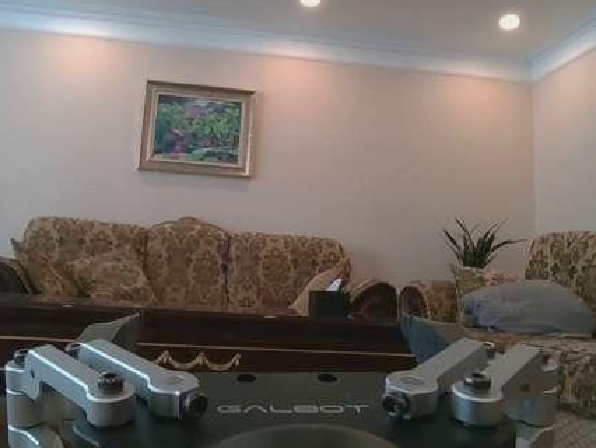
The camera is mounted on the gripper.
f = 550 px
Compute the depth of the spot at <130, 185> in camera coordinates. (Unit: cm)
About 347.4cm
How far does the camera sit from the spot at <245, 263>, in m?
About 3.269m
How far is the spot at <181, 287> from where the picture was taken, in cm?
About 316.5cm
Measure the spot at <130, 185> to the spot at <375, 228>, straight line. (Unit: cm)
About 166.6cm
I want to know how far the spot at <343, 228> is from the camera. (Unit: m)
About 3.750m
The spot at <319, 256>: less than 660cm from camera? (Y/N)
Y
